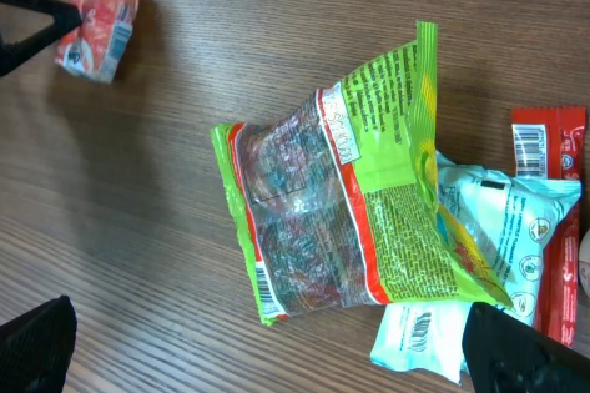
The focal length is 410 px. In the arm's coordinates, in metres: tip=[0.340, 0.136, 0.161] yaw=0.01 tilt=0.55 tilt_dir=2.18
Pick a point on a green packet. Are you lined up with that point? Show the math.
Green packet: at (352, 240)
Going straight down, the gripper lands at: (350, 241)
Error right in the picture ≈ 0.001 m
Error up in the picture ≈ 0.001 m
Picture right, in the arm's axes = (cos(yaw), sin(yaw)) = (cos(0.01), sin(0.01)) = (1.000, 0.010)
Picture up, in the arm's axes = (-sin(yaw), cos(yaw)) = (-0.010, 1.000)
Move = error right · picture right + error up · picture up = 0.001 · (1.000, 0.010) + 0.001 · (-0.010, 1.000) = (0.001, 0.001) m
Goal = tip + move = (0.340, 0.136) + (0.001, 0.001) = (0.341, 0.137) m
Distance to move = √(0.001² + 0.001²) = 0.001 m
Lined up (within 0.02 m)? 0.001 < 0.02, so yes
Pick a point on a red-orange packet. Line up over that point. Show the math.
Red-orange packet: at (91, 48)
Going straight down, the gripper lands at: (350, 241)
Error right in the picture ≈ -0.195 m
Error up in the picture ≈ 0.133 m
Picture right, in the arm's axes = (cos(yaw), sin(yaw)) = (cos(0.01), sin(0.01)) = (1.000, 0.010)
Picture up, in the arm's axes = (-sin(yaw), cos(yaw)) = (-0.010, 1.000)
Move = error right · picture right + error up · picture up = -0.195 · (1.000, 0.010) + 0.133 · (-0.010, 1.000) = (-0.196, 0.131) m
Goal = tip + move = (0.340, 0.136) + (-0.196, 0.131) = (0.144, 0.267) m
Distance to move = √((-0.196)² + 0.131²) = 0.236 m
Lined up before the move (within 0.02 m)? 0.236 ≥ 0.02, so no
